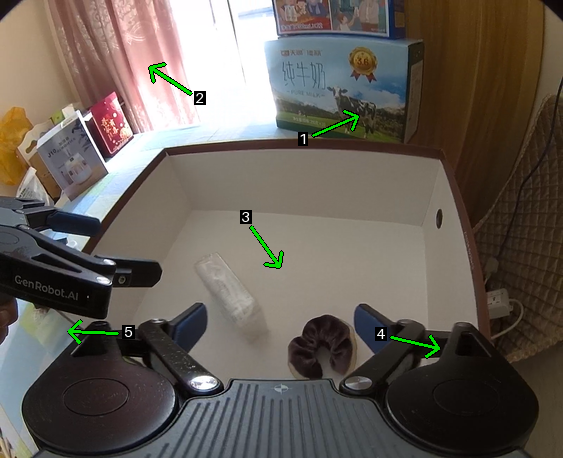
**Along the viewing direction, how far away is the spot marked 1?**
Approx. 407 mm.

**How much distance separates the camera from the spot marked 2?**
Approx. 1223 mm.

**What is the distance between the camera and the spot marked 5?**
Approx. 290 mm.

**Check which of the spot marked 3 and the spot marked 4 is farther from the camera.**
The spot marked 3.

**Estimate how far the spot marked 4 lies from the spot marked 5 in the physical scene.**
Approx. 446 mm.

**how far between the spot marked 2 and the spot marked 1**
Approx. 1528 mm.

